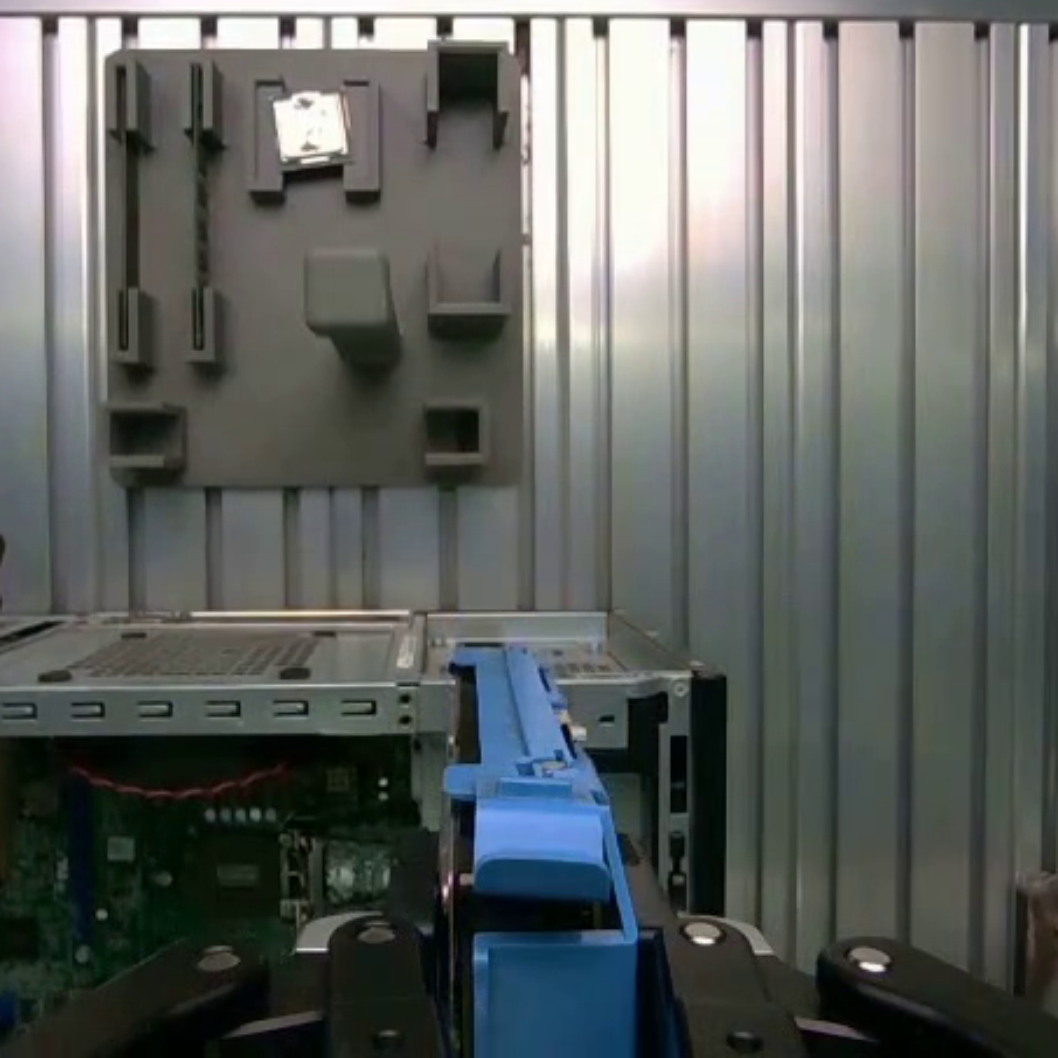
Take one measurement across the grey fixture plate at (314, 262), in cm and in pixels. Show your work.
True size: about 21.5 cm
Opposite edges: (311, 51), (316, 483)
Size in the image = sqrt((316 - 311)^2 + (483 - 51)^2) = 432 px
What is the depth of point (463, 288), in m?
0.460
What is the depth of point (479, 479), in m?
0.470
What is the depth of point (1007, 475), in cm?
48.2
